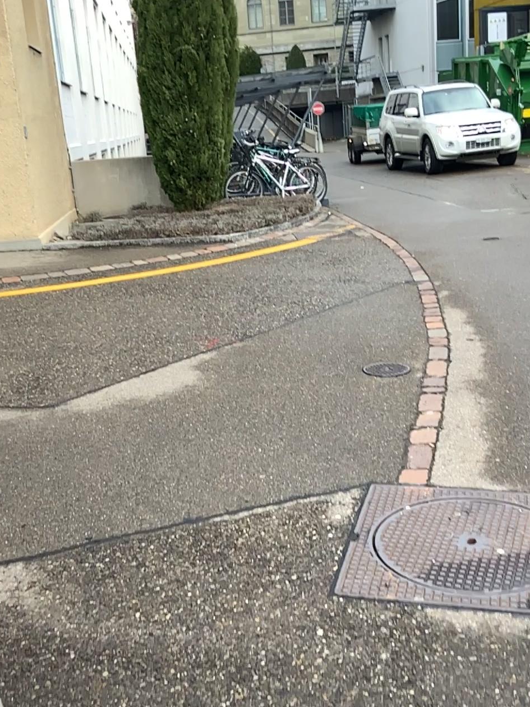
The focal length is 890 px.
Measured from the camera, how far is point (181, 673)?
7.94 ft

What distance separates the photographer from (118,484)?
357 centimetres

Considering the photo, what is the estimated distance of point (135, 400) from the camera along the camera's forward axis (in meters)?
4.53

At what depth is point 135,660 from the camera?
2.49 m

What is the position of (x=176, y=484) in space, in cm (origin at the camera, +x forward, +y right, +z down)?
(355, -35, 52)

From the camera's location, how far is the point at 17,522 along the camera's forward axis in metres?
3.31

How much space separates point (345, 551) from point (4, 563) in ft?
3.78

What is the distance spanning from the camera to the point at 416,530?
10.2ft

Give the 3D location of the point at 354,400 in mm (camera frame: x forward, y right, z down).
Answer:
(4333, 432, 228)

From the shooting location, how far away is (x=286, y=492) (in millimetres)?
3439

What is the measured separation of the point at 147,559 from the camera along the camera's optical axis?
302 cm

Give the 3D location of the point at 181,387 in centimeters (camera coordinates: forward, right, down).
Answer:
(473, -44, 18)

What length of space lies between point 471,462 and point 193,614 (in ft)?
4.81

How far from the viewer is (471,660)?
2.40 m
